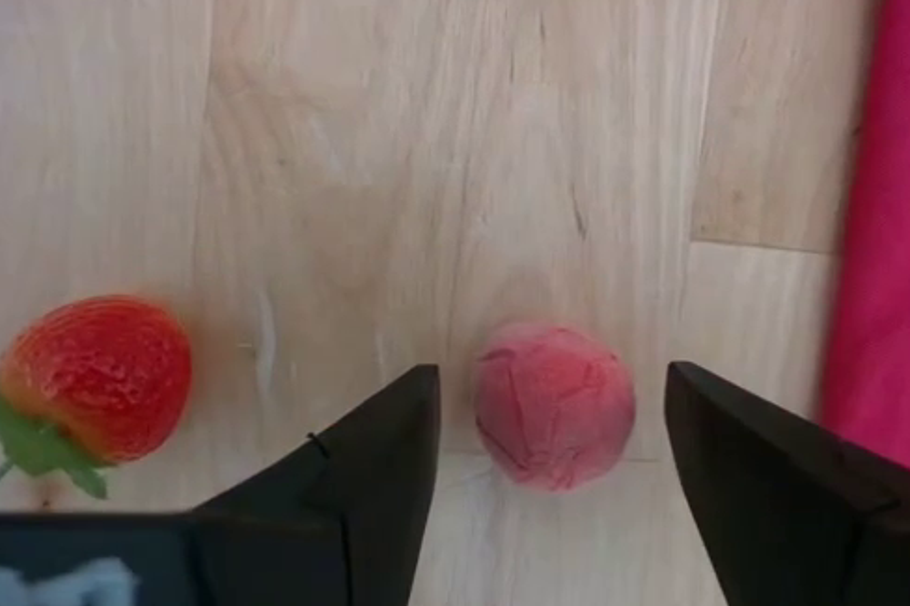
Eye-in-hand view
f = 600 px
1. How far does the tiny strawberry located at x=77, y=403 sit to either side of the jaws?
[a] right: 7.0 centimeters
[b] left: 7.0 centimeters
[b] left: 7.0 centimeters
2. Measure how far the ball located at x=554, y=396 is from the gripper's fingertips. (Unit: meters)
0.004 meters
